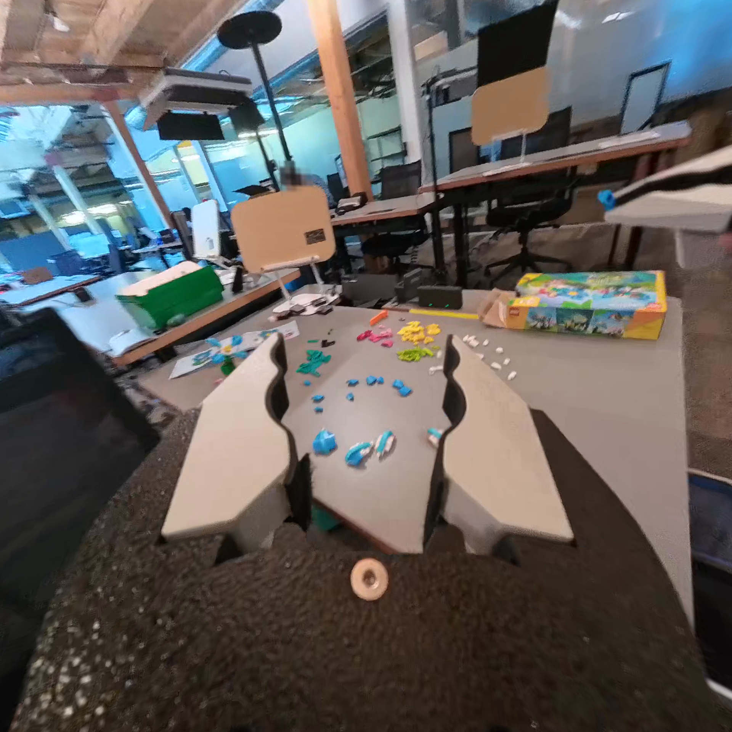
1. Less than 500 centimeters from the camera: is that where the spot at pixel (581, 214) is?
yes
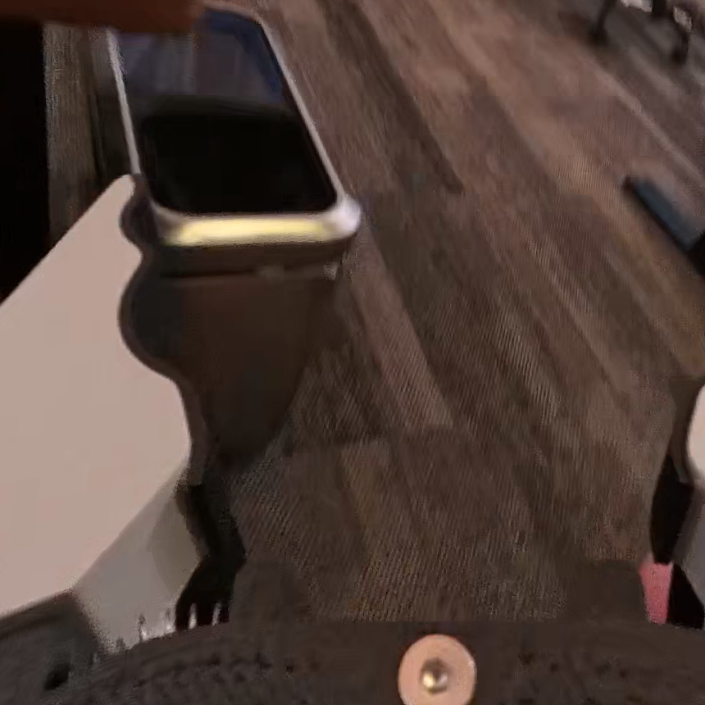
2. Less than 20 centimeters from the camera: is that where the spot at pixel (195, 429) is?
yes
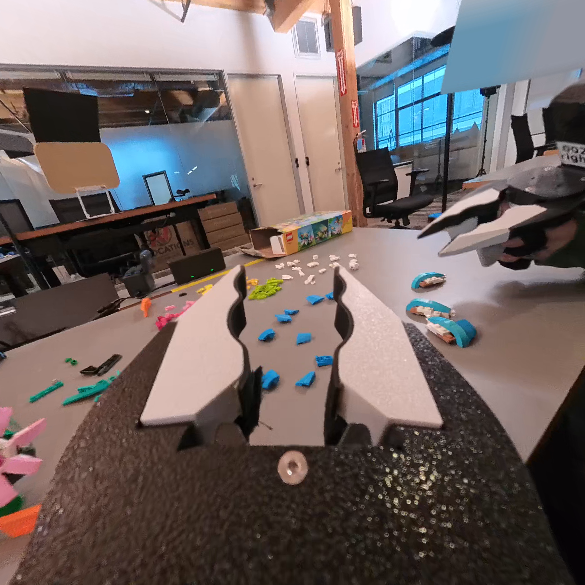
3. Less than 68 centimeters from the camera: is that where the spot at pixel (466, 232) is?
yes
